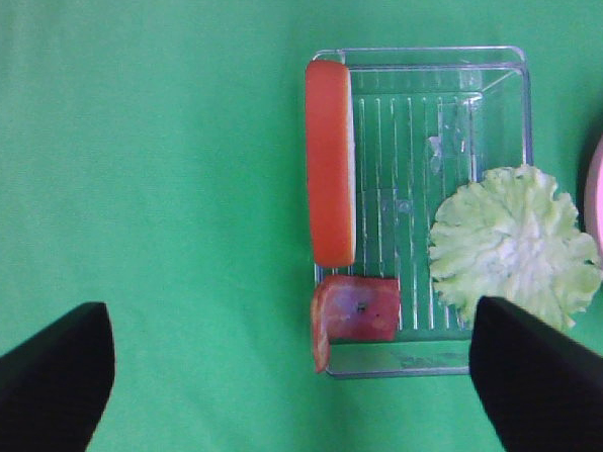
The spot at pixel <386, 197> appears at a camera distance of 35.0 cm.
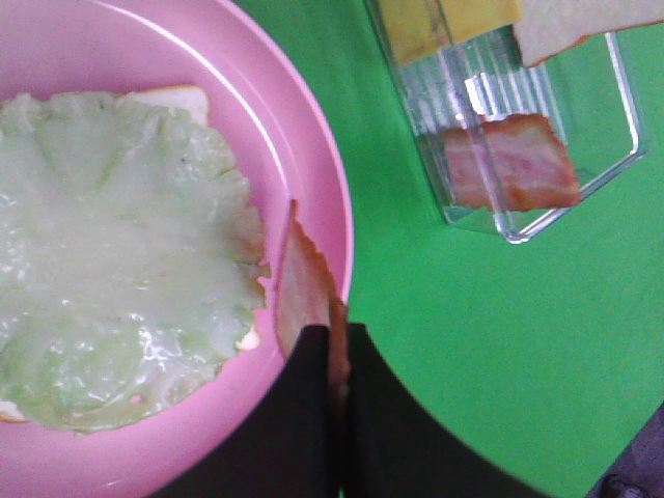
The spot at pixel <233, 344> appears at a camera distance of 19.9 cm.
